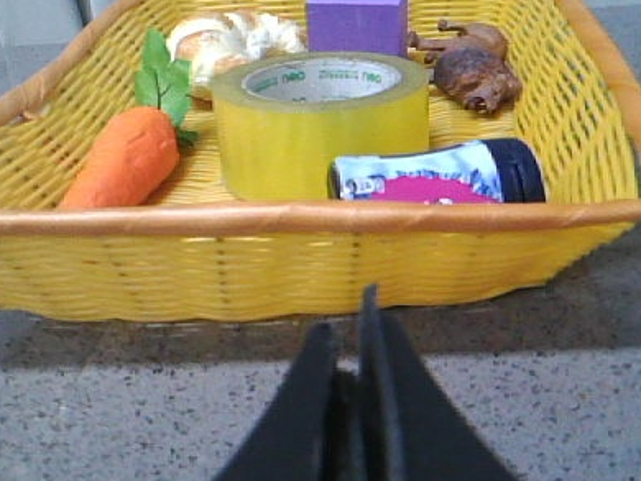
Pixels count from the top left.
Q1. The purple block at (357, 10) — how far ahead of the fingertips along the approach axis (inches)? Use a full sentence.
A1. The forward offset of the purple block at (357, 10) from the gripper's fingertips along the tool axis is 15.9 inches.

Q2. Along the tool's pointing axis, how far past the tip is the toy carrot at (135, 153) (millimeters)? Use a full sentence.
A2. The forward offset of the toy carrot at (135, 153) from the gripper's fingertips along the tool axis is 272 millimeters.

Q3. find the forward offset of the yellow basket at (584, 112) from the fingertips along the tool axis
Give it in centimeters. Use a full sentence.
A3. Along the gripper's pointing direction, the yellow basket at (584, 112) lies ahead of the fingertips by 24.6 centimeters.

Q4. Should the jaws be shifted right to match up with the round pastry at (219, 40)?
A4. no

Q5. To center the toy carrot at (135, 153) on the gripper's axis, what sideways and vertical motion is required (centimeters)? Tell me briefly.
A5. You'd move 10.5 centimeters to the left and 6.5 centimeters down.

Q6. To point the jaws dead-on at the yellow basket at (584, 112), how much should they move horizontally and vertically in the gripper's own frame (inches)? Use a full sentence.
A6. It's 4.1 inches to the right and 1.4 inches down in the gripper's frame.

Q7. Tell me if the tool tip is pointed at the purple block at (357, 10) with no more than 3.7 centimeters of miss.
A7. yes

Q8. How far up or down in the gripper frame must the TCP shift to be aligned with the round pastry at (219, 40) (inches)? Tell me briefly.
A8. It's 1.5 inches down in the gripper's frame.

